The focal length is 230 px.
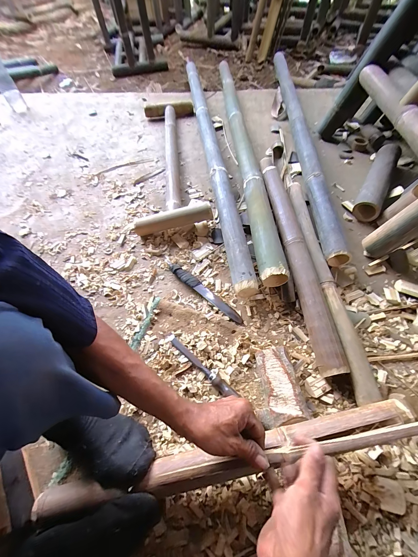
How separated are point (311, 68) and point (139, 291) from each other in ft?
6.67

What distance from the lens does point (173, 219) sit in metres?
0.70

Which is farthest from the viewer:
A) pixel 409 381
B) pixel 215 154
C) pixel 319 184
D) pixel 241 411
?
pixel 215 154

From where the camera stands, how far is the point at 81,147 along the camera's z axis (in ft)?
3.41

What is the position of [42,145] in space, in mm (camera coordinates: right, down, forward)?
(-745, -595, 1039)

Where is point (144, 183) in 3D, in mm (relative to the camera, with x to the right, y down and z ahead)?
(-245, -359, 880)

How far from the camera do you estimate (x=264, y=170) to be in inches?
30.83

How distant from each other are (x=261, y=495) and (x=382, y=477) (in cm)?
21.5

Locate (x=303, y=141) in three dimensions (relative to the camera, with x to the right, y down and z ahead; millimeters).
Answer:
(351, -512, 867)

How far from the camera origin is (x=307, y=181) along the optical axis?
774 mm

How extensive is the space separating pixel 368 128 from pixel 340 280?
0.74 meters

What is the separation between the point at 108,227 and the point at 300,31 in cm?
220.1

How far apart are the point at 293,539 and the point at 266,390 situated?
23.5 centimetres

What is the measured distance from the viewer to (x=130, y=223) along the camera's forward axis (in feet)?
2.53

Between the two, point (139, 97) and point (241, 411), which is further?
point (139, 97)

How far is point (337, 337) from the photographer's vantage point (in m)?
0.51

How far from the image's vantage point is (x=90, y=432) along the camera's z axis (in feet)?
1.38

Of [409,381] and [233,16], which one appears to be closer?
[409,381]

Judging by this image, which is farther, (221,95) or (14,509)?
(221,95)

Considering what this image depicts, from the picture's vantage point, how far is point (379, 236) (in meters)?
0.62

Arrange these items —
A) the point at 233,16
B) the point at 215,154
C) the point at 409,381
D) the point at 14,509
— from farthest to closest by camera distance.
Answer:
the point at 233,16 > the point at 215,154 > the point at 409,381 > the point at 14,509

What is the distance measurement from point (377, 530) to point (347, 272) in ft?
1.67

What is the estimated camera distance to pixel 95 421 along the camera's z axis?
0.43 metres
